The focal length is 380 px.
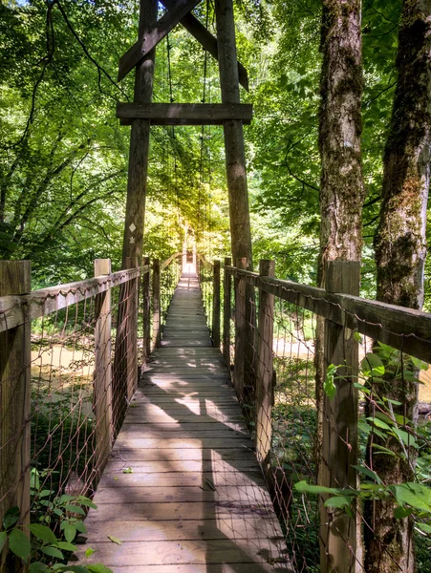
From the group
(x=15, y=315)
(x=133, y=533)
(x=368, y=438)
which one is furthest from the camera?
(x=368, y=438)

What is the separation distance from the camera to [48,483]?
371cm

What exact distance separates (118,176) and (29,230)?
110 inches

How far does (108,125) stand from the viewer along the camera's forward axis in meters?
7.67

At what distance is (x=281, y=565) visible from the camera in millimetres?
1572

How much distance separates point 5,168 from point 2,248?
1.99 metres

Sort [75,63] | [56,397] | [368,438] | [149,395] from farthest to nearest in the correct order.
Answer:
[56,397] → [75,63] → [149,395] → [368,438]

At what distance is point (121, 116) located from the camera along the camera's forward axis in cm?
427

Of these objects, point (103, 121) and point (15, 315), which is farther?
point (103, 121)

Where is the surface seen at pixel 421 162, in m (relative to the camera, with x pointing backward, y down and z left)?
(-2.31, -0.75, -1.25)

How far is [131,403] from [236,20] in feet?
36.6

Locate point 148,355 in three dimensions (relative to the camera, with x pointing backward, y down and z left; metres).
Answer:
(-4.68, 0.85, 0.82)

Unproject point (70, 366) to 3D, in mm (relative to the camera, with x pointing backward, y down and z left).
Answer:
(-4188, 876, 1595)

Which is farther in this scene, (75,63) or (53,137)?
(53,137)

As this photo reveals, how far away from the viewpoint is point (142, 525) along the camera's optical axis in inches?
69.9

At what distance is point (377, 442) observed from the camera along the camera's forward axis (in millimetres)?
2232

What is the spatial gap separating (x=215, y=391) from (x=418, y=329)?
118 inches

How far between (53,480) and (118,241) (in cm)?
588

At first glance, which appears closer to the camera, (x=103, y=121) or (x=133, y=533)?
(x=133, y=533)

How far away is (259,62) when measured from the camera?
10594 millimetres

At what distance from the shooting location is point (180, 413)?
10.1ft

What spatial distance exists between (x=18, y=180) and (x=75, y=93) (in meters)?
1.79

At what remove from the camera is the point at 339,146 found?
93.7 inches
